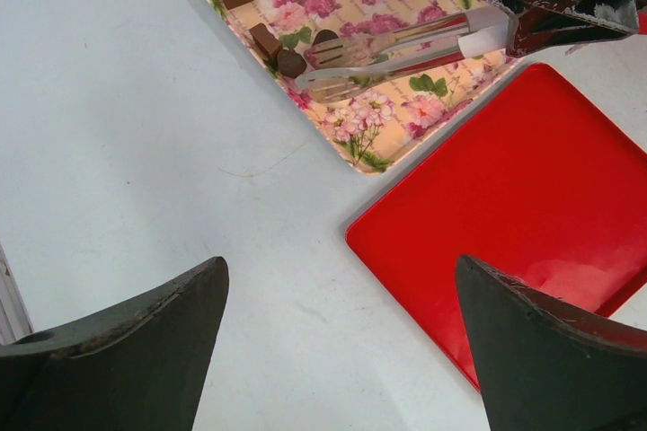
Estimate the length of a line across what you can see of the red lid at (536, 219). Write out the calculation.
Physical span ≈ 24.9 cm
Opposite edges: (419, 324), (628, 138)
Apparent span = √((628 - 419)² + (324 - 138)²) = 280 px
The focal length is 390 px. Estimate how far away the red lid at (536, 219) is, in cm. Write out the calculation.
Depth = focal length × physical span / apparent span = 390 × 24.9 / 280 = 34.7 cm
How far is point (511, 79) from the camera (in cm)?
36.2
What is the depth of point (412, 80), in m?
0.368
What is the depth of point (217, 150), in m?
0.378
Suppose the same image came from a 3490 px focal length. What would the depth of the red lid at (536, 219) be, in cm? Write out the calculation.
Depth = focal length × physical span / apparent span = 3490 × 24.9 / 280 = 310.4 cm
